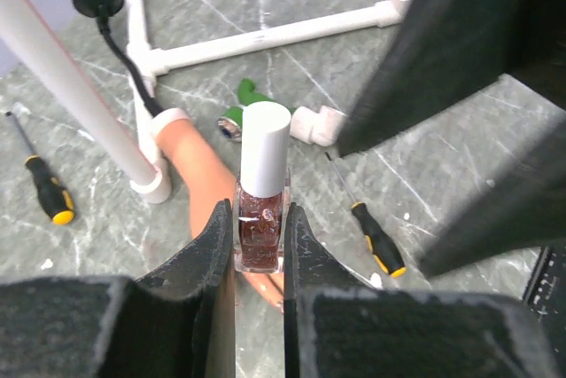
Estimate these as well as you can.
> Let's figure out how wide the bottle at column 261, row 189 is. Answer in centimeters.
1.8
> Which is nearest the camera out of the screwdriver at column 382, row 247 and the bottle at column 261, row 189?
bottle
